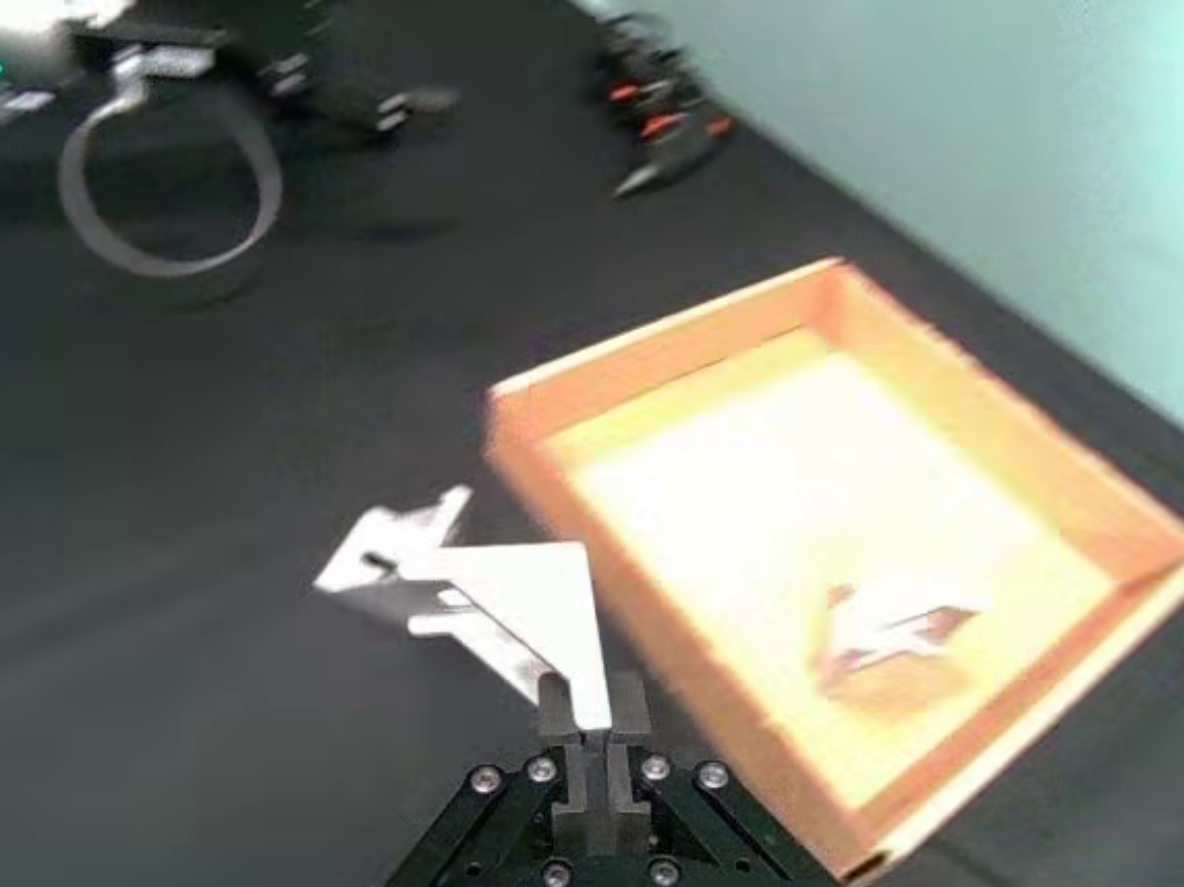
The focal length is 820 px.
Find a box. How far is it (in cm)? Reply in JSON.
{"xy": [784, 444], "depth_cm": 37.0}
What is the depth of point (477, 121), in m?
0.532
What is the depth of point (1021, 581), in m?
0.335
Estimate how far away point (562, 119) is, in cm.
55.0
